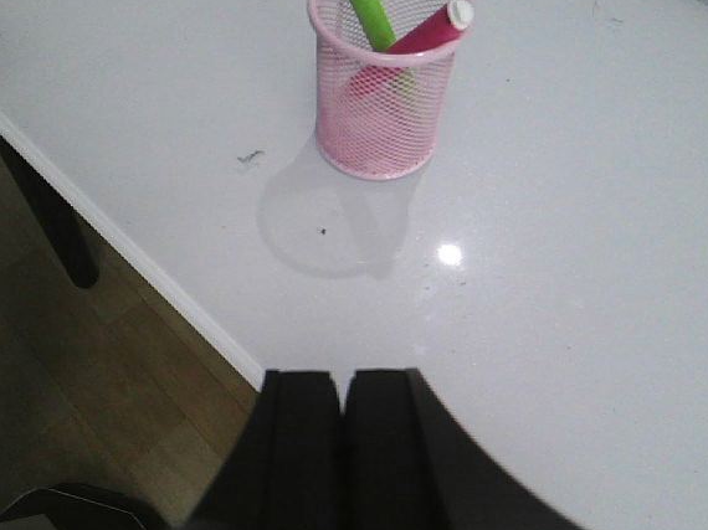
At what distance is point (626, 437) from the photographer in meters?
0.315

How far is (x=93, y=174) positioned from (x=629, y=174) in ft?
1.125

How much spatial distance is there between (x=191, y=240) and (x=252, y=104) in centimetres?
11.6

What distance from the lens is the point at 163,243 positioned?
35.9cm

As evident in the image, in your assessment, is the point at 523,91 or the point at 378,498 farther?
the point at 523,91

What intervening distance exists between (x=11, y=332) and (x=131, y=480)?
0.389 m

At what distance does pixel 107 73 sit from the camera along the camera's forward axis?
0.429 meters

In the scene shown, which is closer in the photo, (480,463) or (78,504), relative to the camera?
(480,463)

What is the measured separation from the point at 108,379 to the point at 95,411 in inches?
2.44

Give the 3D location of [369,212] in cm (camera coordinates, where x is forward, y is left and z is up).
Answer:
(37.8, -1.0, 3.2)

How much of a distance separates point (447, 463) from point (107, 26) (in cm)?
46.9

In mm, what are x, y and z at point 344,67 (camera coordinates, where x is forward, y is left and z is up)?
(319, 5, 103)

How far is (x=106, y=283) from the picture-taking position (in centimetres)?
123.4

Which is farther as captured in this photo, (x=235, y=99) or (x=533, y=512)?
(x=235, y=99)

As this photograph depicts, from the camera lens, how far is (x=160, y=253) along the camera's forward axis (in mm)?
355

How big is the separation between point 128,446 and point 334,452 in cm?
109.9

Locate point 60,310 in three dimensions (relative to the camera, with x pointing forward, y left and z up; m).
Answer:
(1.199, 0.581, -0.091)

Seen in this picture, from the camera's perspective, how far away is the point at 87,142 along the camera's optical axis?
39.6 cm

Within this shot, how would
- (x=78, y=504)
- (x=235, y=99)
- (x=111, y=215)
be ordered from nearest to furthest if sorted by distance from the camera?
1. (x=111, y=215)
2. (x=235, y=99)
3. (x=78, y=504)

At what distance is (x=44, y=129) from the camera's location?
40.0cm

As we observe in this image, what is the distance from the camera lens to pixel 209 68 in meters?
0.437

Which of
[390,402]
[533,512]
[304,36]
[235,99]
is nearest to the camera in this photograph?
[533,512]

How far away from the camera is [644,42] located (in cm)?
47.2
